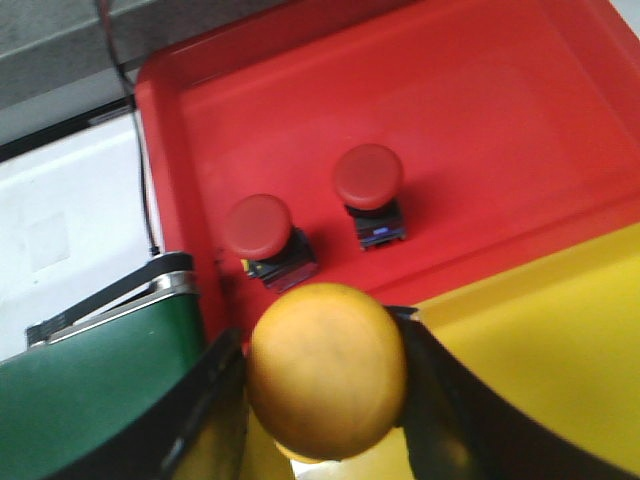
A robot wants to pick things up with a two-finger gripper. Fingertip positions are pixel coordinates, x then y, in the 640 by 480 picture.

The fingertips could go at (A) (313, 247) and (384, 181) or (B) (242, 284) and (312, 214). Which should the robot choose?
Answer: B

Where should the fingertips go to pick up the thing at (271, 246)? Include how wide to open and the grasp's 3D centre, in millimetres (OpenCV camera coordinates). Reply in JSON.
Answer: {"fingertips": [[229, 275], [311, 211]], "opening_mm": 62, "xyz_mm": [-27, 9, 293]}

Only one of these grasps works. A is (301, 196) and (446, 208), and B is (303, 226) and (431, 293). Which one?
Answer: A

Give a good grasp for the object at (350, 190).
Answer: [[321, 209], [423, 187]]

